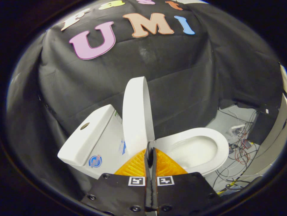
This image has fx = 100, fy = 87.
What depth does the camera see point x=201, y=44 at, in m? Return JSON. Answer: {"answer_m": 0.600}
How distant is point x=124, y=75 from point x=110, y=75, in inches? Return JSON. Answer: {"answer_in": 3.2}
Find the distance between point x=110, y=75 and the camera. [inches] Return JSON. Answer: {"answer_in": 20.9}
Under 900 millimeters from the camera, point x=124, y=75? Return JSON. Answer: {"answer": true}
